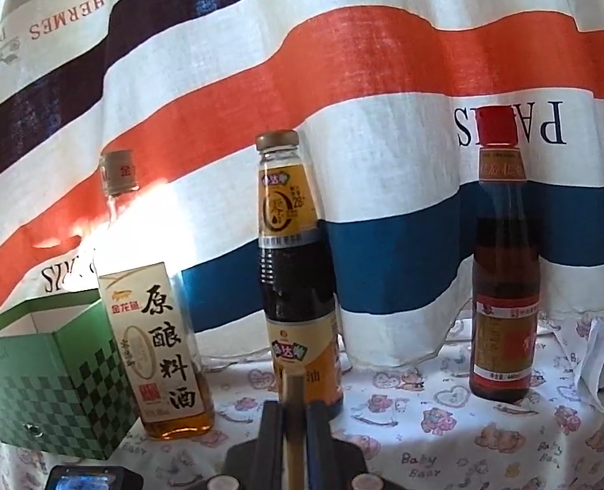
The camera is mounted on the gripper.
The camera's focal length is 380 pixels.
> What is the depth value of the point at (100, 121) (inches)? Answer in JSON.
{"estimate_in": 12.3}
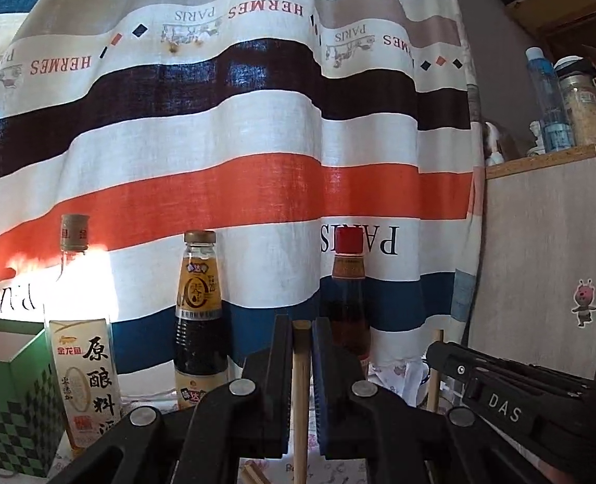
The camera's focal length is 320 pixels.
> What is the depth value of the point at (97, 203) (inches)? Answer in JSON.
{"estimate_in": 10.9}
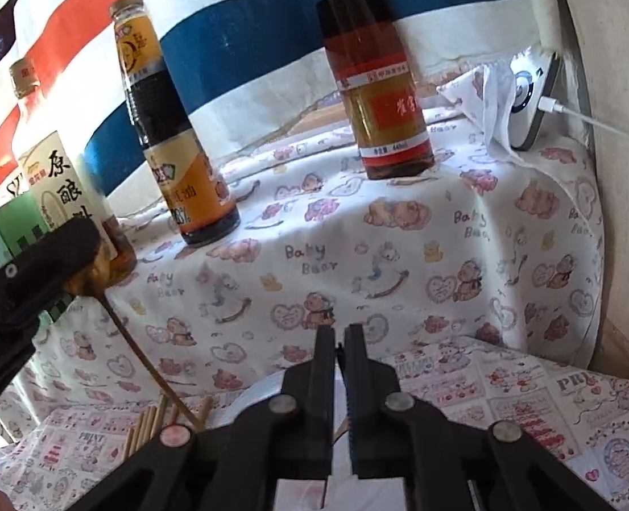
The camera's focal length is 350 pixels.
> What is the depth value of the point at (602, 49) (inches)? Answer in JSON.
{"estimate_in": 5.6}
